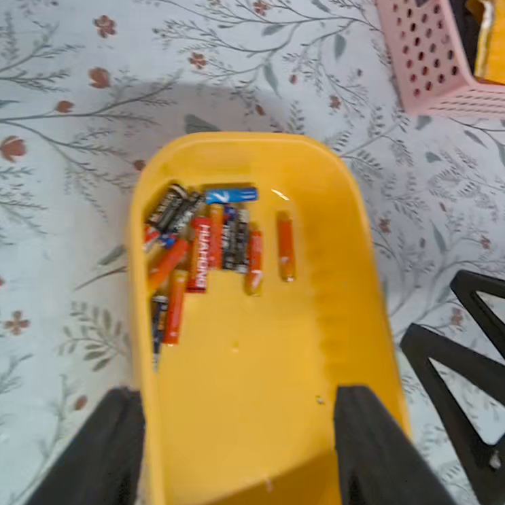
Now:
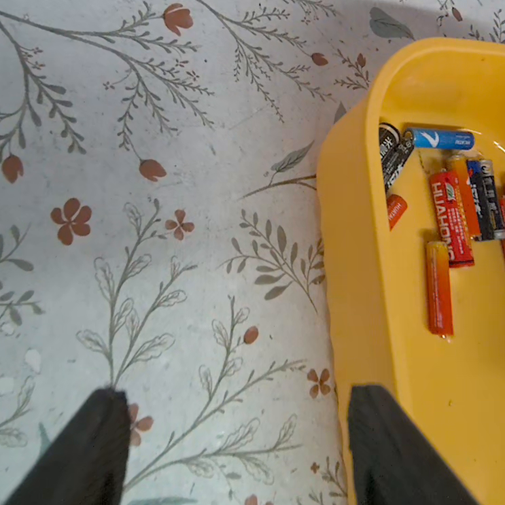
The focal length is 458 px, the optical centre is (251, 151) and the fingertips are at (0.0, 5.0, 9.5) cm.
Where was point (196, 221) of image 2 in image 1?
[31, 318]
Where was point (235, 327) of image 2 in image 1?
[67, 399]
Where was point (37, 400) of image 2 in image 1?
out of view
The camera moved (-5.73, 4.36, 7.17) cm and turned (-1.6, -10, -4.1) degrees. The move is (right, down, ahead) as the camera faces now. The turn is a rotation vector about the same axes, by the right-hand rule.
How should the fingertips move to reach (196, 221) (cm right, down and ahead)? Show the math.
In image 1: (31, 318)
Lens distortion: small
With the camera's turn undone = (31, 318) rotated by (1.6, 10, 4.1) degrees = (114, 281)
Disparity in x = 114 - 196 = -82 px
Pixels from centre = 114 - 251 = -137 px
Depth = (focal length × move right - pixels from centre × move ahead) / disparity = (458 × (-5.73) - (-137) × 7.17) / (-82) = (-2624.34 - (-982.29)) / (-82) = -1642.05 / (-82) = 20.0 cm
Right of the camera ≈ -2.4 cm
Down from the camera ≈ 2.9 cm
From the fingertips = (right, down, depth) - fingertips = (-2.4, 2.9, 20.0) - (0.0, 5.0, 9.5) = (-2.4, -2.1, 10.5) cm
If I closed now, would that point be between the fingertips? no
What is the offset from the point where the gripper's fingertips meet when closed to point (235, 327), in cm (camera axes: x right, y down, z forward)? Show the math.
In image 1: (67, 399)
Lens distortion: small
With the camera's turn undone = (67, 399) rotated by (1.6, 10, 4.1) degrees = (141, 360)
Disparity in x = 141 - 235 = -94 px
Pixels from centre = 141 - 251 = -110 px
Depth = (focal length × move right - pixels from centre × move ahead) / disparity = (458 × (-5.73) - (-110) × 7.17) / (-94) = (-2624.34 - (-788.7)) / (-94) = -1835.64 / (-94) = 19.5 cm
Right of the camera ≈ -0.7 cm
Down from the camera ≈ 7.1 cm
From the fingertips = (right, down, depth) - fingertips = (-0.7, 7.1, 19.5) - (0.0, 5.0, 9.5) = (-0.7, 2.1, 10.0) cm
If I closed now, would that point be between the fingertips? no
